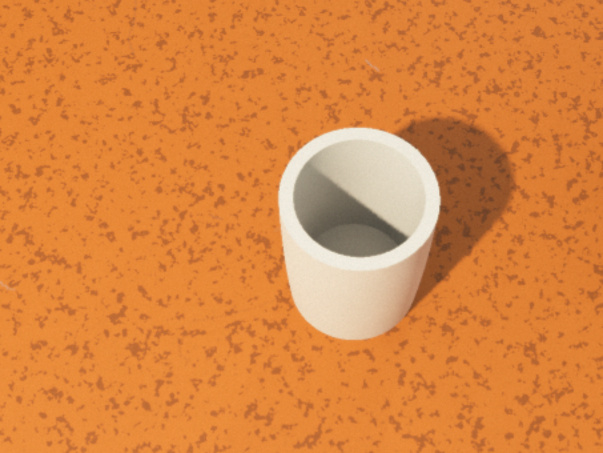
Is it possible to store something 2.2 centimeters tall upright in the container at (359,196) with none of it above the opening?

Yes

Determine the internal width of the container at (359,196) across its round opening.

Roughly 3.2 centimeters

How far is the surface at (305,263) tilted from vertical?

Roughly 0 deg

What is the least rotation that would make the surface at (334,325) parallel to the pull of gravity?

Roughly 3 deg

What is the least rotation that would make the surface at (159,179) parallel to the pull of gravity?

Roughly 90 deg

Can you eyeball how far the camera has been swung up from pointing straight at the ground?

Roughly 26 deg

